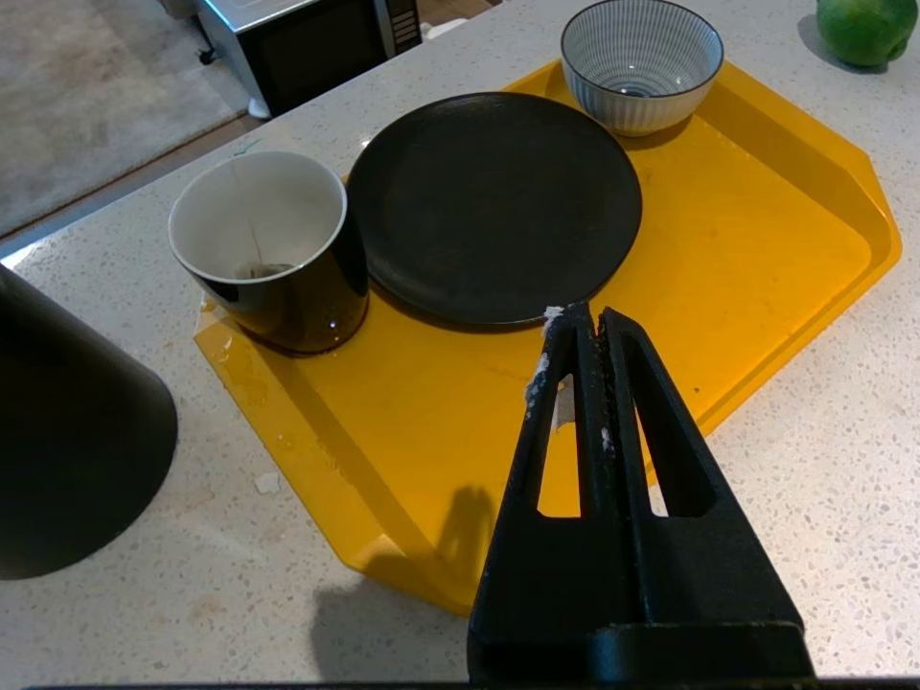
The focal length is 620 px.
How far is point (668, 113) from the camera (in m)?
0.438
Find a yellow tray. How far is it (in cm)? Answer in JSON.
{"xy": [385, 418], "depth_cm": 37.0}
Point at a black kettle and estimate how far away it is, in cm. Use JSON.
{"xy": [49, 410], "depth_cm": 27.8}
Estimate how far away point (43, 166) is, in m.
1.726
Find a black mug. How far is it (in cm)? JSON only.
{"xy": [265, 241], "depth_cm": 37.6}
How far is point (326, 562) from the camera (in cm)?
33.3
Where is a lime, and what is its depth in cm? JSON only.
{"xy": [879, 36], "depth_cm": 49.8}
